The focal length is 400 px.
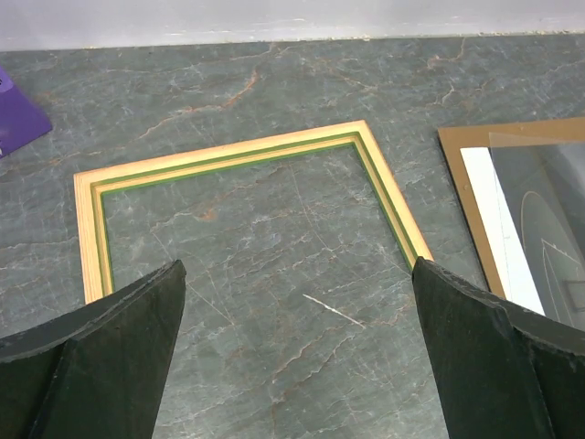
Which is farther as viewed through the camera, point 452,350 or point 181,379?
point 181,379

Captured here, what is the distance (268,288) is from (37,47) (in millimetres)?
437

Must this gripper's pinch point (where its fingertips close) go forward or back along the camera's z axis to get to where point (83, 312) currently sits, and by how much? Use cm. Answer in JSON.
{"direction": "back", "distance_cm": 5.2}

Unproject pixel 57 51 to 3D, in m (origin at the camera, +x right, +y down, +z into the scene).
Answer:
(-0.304, -0.217, 0.519)

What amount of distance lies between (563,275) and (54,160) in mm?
574

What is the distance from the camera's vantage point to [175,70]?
521 millimetres

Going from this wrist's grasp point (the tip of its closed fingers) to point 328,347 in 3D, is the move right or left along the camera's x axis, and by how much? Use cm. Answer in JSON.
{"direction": "right", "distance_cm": 3.2}

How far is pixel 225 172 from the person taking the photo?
45.6 centimetres

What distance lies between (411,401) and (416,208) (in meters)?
0.209

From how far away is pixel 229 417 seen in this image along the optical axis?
0.342 meters

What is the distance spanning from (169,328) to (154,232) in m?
0.302

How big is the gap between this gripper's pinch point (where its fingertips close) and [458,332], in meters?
0.061

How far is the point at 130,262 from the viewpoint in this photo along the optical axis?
398 millimetres

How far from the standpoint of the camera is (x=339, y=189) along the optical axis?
1.508 feet

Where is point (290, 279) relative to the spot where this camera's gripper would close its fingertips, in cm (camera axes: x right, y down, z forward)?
(-0.5, 4.2, 25.5)

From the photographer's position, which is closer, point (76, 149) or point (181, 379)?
point (181, 379)

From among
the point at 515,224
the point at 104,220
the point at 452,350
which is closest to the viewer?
the point at 452,350

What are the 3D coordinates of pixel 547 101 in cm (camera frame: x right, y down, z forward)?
(37.3, -17.2, 56.5)

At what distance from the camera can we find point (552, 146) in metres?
0.497

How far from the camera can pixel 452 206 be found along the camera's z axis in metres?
0.462

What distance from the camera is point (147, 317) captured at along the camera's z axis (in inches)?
4.45

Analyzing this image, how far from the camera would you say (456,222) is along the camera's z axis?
45.3 cm

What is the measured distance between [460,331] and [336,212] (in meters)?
0.342

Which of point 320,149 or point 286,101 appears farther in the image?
point 286,101

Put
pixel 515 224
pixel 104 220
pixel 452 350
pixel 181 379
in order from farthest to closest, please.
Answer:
1. pixel 515 224
2. pixel 104 220
3. pixel 181 379
4. pixel 452 350

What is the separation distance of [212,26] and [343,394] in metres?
0.488

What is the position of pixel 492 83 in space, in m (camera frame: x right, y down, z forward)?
(0.293, -0.199, 0.569)
